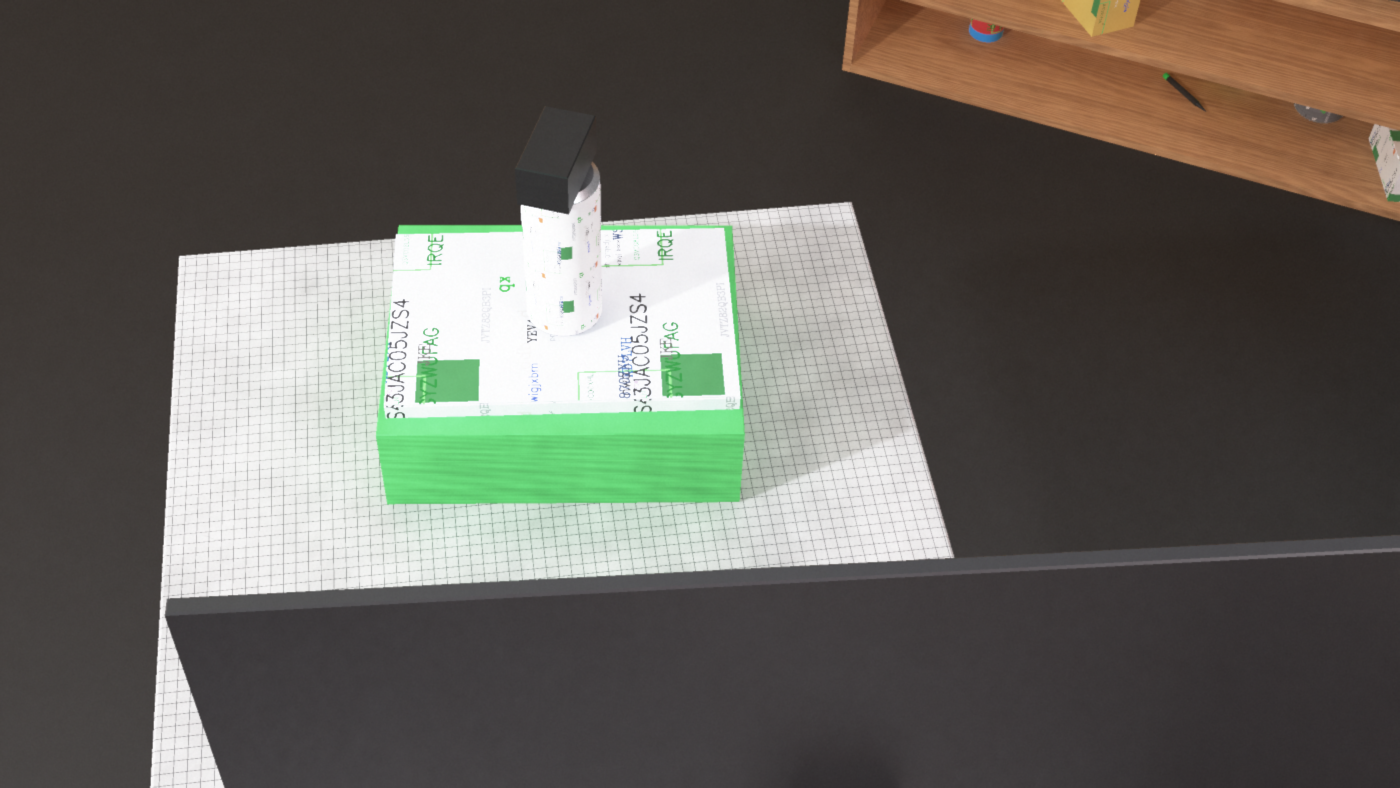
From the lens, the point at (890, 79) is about 272 centimeters away.
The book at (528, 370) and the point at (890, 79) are 158 centimeters apart.
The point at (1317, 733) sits 83 centimeters from the camera.
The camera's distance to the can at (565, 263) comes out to 122 centimeters.
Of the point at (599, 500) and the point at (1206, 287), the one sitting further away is the point at (1206, 287).
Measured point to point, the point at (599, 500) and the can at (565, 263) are 18 centimeters apart.
